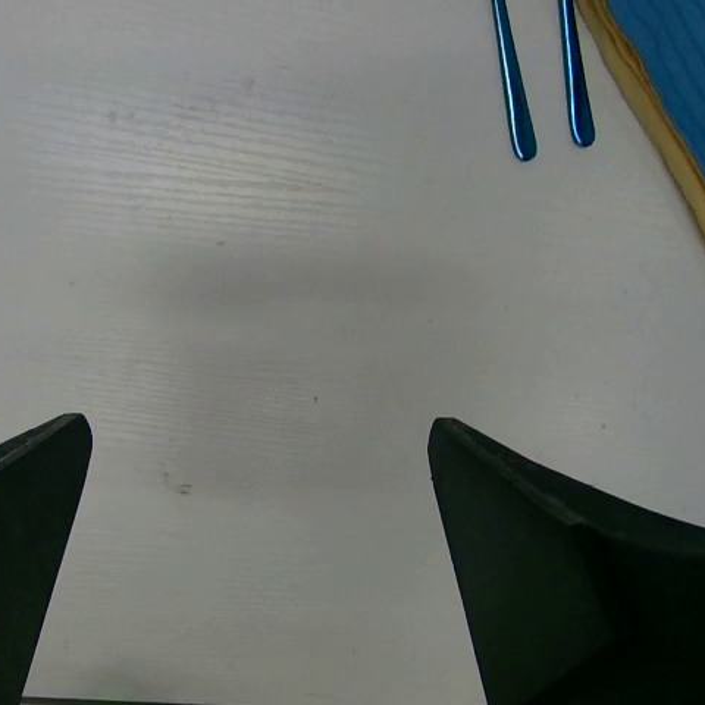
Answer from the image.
the blue cloth at column 695, row 44 offset from gripper (L/R):
right: 201 mm
depth reading for the blue cloth at column 695, row 44:
269 mm
